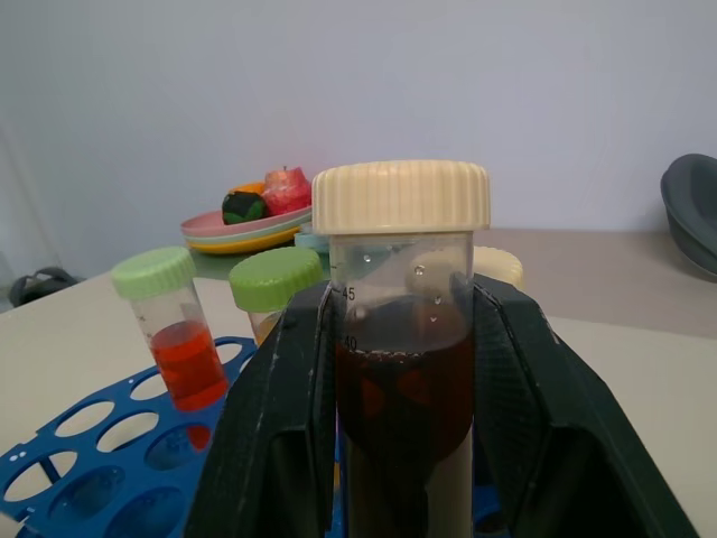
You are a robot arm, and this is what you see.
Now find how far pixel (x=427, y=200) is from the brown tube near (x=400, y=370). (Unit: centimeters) Close to 2.9 centimeters.
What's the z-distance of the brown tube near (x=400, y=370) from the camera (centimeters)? 7.5 centimeters, roughly.
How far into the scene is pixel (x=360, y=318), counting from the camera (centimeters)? That's 7.9 centimeters.
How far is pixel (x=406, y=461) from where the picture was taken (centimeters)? Looks like 7.9 centimeters.
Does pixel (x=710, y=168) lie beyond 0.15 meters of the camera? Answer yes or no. yes
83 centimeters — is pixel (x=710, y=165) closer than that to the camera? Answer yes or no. yes
